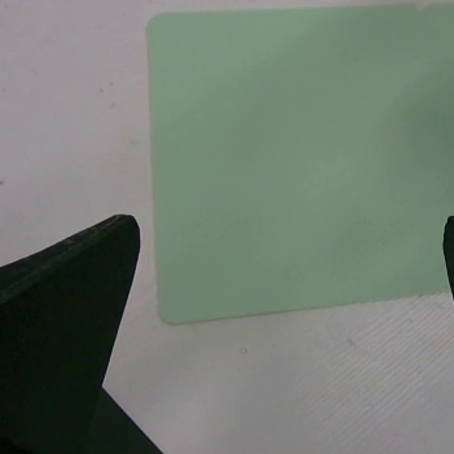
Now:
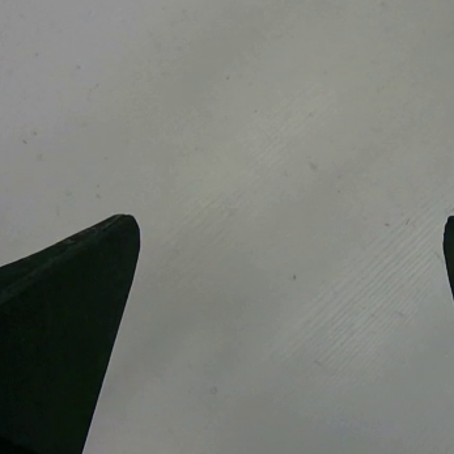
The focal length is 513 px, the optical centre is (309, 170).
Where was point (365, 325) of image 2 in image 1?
[404, 311]
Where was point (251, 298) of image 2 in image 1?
[293, 266]
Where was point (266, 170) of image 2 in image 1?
[322, 145]
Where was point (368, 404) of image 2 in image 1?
[398, 392]
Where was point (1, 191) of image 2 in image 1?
[74, 132]
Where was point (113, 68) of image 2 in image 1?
[190, 34]
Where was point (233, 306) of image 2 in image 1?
[274, 271]
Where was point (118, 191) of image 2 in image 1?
[179, 146]
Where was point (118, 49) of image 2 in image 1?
[197, 17]
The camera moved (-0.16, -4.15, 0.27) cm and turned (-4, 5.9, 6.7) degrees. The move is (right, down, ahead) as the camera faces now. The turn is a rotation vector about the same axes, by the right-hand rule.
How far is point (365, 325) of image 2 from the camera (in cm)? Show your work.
Same point in image 1: (404, 311)
Lens distortion: small
Without the rotation = (404, 311) rotated by (4, -5.9, -6.7) degrees = (362, 263)
Shift in y = 263 - 325 = -62 px
Pixels from centre = 263 - 170 = 93 px
Depth = (focal length * move down - pixels from centre * move ahead) / shift = (513 * (-4.15) - 93 * 0.27) / (-62) = (-2128.95 - 25.11) / (-62) = -2154.06 / (-62) = 34.7 cm
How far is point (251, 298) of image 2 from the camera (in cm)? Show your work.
Same point in image 1: (293, 266)
Lens distortion: small
Without the rotation = (293, 266) rotated by (4, -5.9, -6.7) degrees = (250, 234)
Shift in y = 234 - 298 = -64 px
Pixels from centre = 234 - 170 = 64 px
Depth = (focal length * move down - pixels from centre * move ahead) / shift = (513 * (-4.15) - 64 * 0.27) / (-64) = (-2128.95 - 17.28) / (-64) = -2146.23 / (-64) = 33.5 cm
